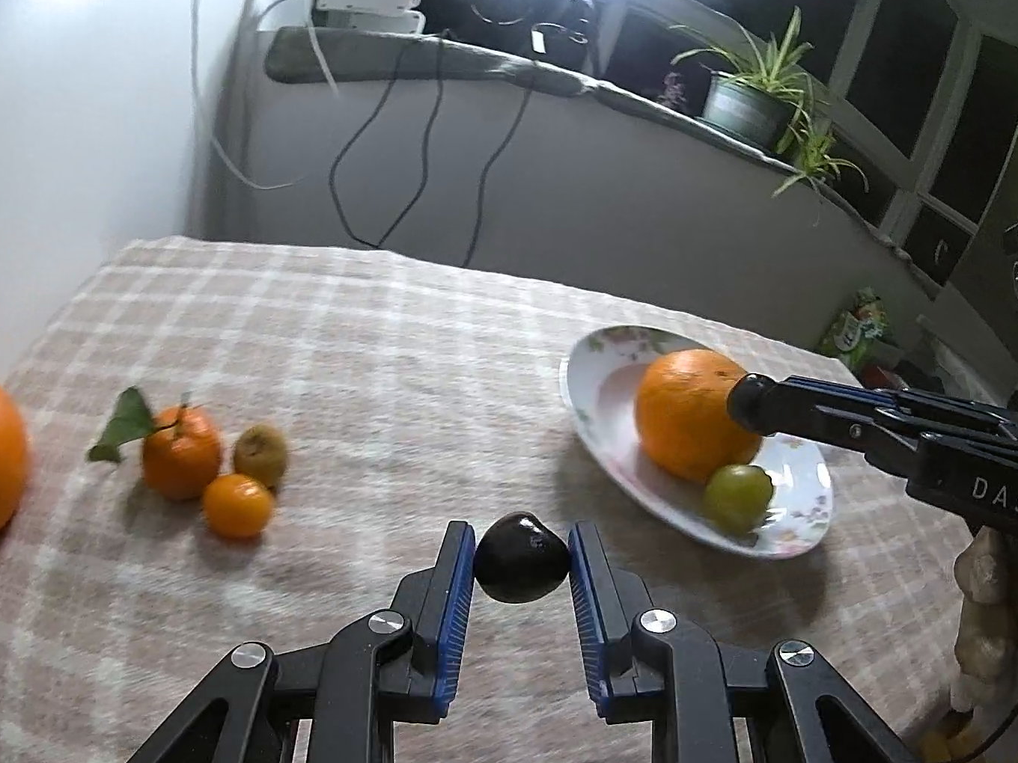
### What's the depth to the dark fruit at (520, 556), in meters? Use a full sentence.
The dark fruit at (520, 556) is at a depth of 0.11 m.

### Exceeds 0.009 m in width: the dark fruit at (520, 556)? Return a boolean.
True

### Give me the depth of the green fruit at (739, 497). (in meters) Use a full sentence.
The green fruit at (739, 497) sits 0.19 m from the camera.

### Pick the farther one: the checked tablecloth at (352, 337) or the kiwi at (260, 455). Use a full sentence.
In terms of distance to the camera, between the checked tablecloth at (352, 337) and the kiwi at (260, 455) the larger belongs to the checked tablecloth.

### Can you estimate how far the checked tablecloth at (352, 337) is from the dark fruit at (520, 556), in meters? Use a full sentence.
From the dark fruit at (520, 556) to the checked tablecloth at (352, 337) it is 0.20 m.

